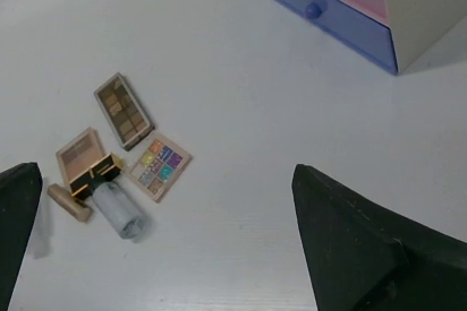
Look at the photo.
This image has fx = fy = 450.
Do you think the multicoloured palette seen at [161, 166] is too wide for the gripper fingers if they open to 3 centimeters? yes
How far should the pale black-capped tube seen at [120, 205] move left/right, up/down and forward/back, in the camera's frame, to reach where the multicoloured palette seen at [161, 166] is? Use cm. right: 4.5, up: 4.0 and forward: 4.3
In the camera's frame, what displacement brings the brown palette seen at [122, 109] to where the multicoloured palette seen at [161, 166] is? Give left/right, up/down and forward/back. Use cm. right: 5.8, down: 7.4 and back: 8.1
